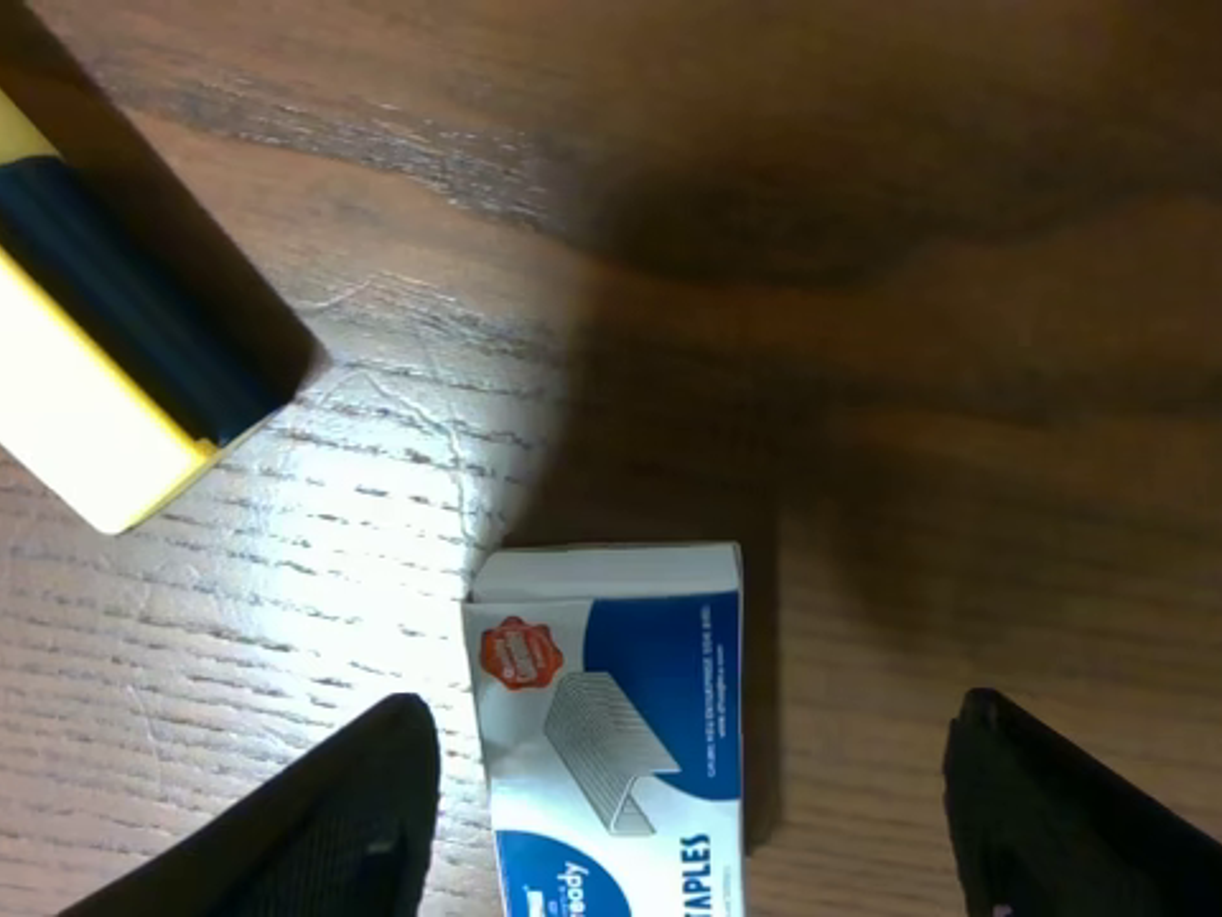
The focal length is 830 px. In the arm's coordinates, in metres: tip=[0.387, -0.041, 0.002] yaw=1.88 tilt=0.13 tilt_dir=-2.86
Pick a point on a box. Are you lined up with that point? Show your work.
Box: at (602, 625)
Going straight down, the gripper lands at: (680, 758)
Error right in the picture ≈ -0.008 m
Error up in the picture ≈ 0.017 m
Picture right, in the arm's axes = (cos(yaw), sin(yaw)) = (cos(1.88), sin(1.88)) = (-0.304, 0.953)
Picture up, in the arm's axes = (-sin(yaw), cos(yaw)) = (-0.953, -0.304)
Move = error right × picture right + error up × picture up = -0.008 × (-0.304, 0.953) + 0.017 × (-0.953, -0.304) = (-0.014, -0.013) m
Goal = tip + move = (0.387, -0.041) + (-0.014, -0.013) = (0.373, -0.054) m
Length of the move = √((-0.014)² + (-0.013)²) = 0.019 m
Lined up (within 0.02 m)? 0.019 < 0.02, so yes
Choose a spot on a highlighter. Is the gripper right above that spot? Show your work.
Highlighter: at (54, 329)
Going straight down, the gripper lands at: (680, 758)
Error right in the picture ≈ -0.061 m
Error up in the picture ≈ 0.050 m
Picture right, in the arm's axes = (cos(yaw), sin(yaw)) = (cos(1.88), sin(1.88)) = (-0.304, 0.953)
Picture up, in the arm's axes = (-sin(yaw), cos(yaw)) = (-0.953, -0.304)
Move = error right × picture right + error up × picture up = -0.061 × (-0.304, 0.953) + 0.050 × (-0.953, -0.304) = (-0.029, -0.073) m
Goal = tip + move = (0.387, -0.041) + (-0.029, -0.073) = (0.358, -0.114) m
Length of the move = √((-0.029)² + (-0.073)²) = 0.079 m
Lined up (within 0.02 m)? 0.079 ≥ 0.02, so no
